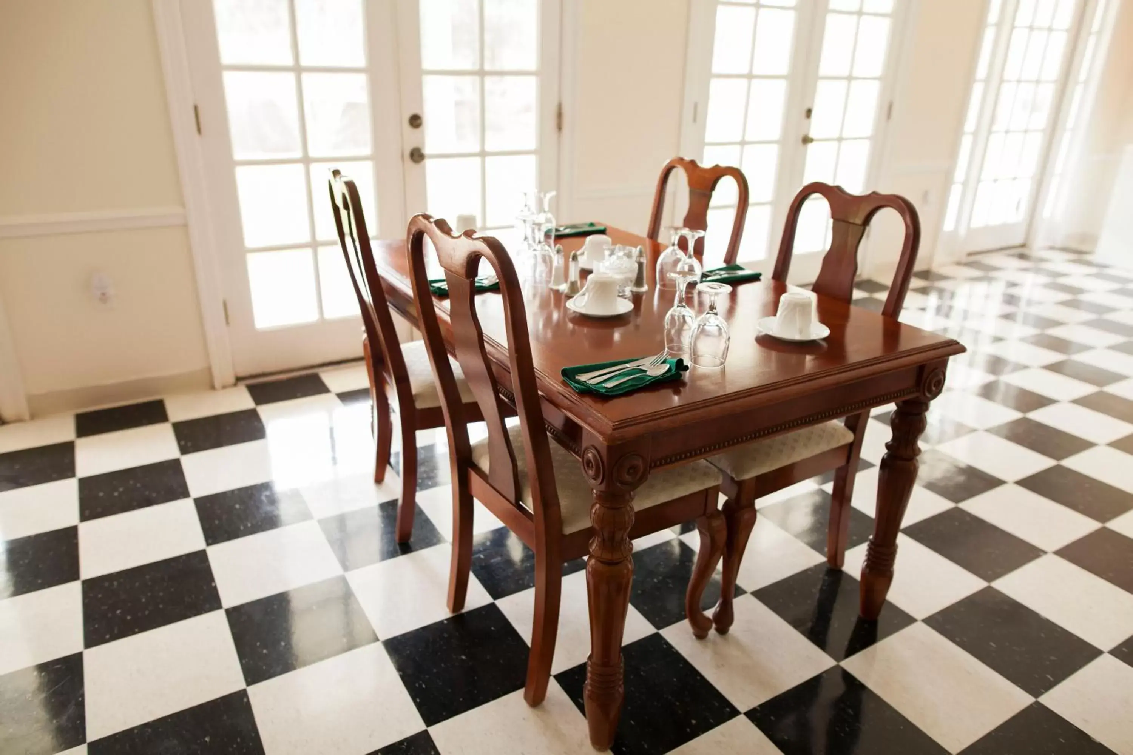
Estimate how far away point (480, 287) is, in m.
1.903
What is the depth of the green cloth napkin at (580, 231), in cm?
256.1
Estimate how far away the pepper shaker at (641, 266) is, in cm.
196.3
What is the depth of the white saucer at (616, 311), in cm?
176.4
